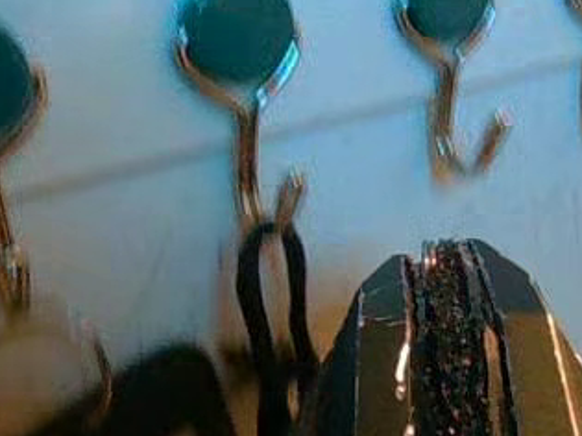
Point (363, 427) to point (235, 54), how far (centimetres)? approx. 6.4 centimetres
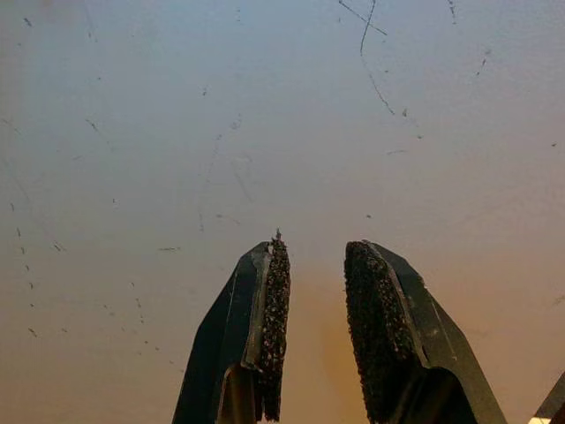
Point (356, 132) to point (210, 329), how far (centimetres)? approx. 9.1 centimetres
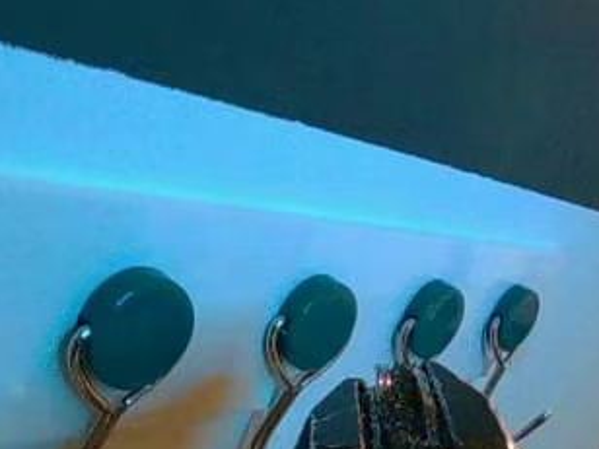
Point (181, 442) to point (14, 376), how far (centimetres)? approx. 3.4 centimetres
